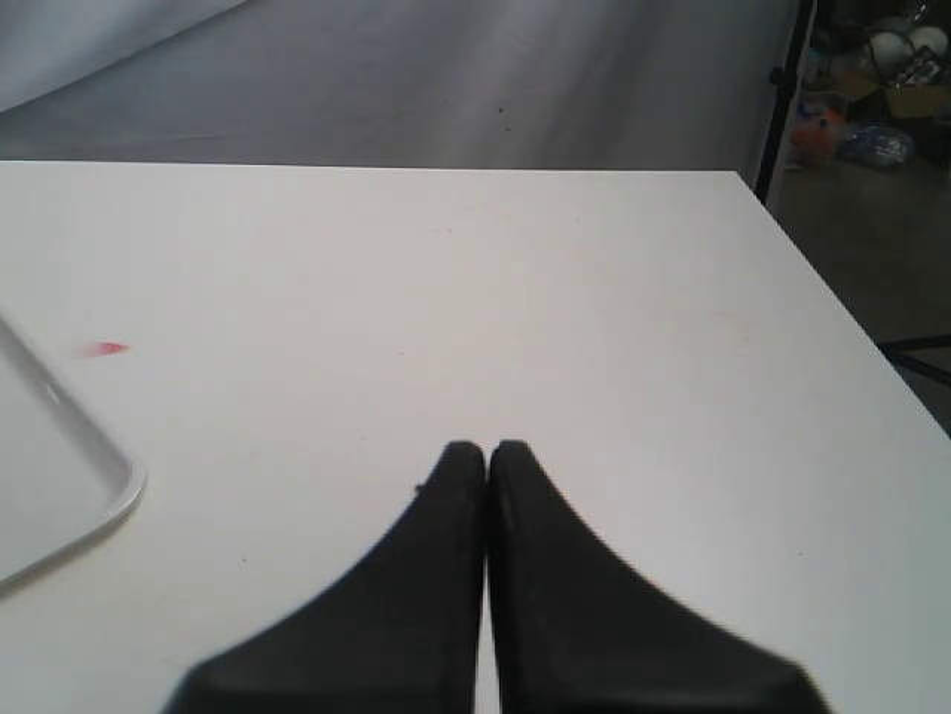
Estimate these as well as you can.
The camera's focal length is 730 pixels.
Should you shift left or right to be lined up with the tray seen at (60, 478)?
left
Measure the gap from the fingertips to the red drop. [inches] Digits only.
16.8
